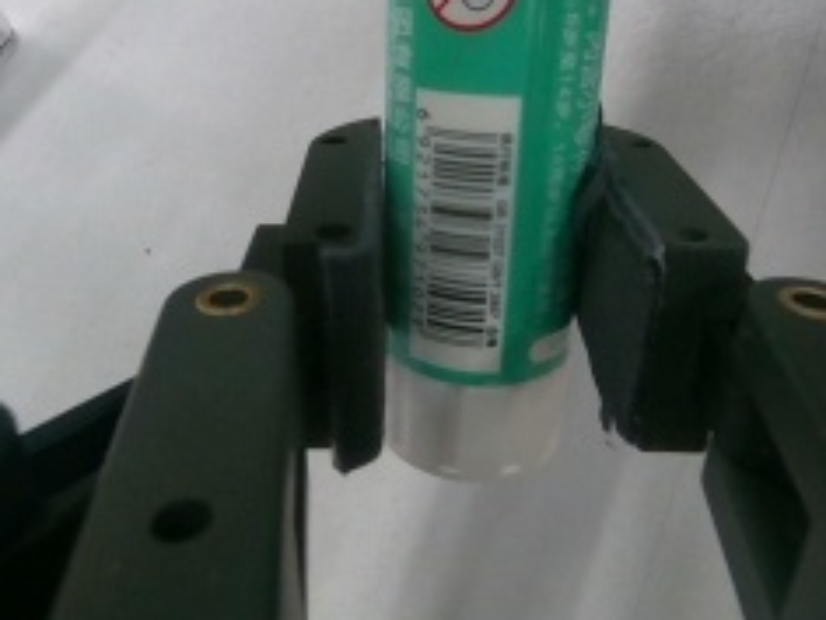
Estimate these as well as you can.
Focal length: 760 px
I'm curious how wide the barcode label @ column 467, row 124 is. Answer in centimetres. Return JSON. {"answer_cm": 1.2}
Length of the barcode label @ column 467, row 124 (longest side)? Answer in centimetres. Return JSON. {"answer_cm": 3.4}
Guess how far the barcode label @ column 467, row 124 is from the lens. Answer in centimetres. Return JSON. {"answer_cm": 8.9}
